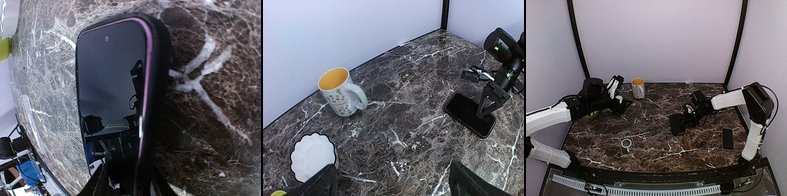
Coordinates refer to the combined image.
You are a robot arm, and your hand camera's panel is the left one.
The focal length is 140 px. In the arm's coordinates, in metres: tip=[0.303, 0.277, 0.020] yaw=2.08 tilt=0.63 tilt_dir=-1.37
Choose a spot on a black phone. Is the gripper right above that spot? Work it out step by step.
Black phone: at (110, 81)
Spot straight below the gripper: (127, 169)
Offset right in the picture: about -0.004 m
Offset up in the picture: about 0.064 m
Picture right, in the arm's axes = (cos(yaw), sin(yaw)) = (cos(2.08), sin(2.08)) = (-0.487, 0.873)
Picture up, in the arm's axes = (-sin(yaw), cos(yaw)) = (-0.873, -0.487)
Move = offset right * picture right + offset up * picture up = -0.004 * (-0.487, 0.873) + 0.064 * (-0.873, -0.487) = (-0.054, -0.035) m
New position = tip + move = (0.303, 0.277) + (-0.054, -0.035) = (0.249, 0.242) m
Distance to move = sqrt((-0.054)^2 + (-0.035)^2) = 0.064 m
Lined up (within 0.02 m)? 0.064 >= 0.02, so no
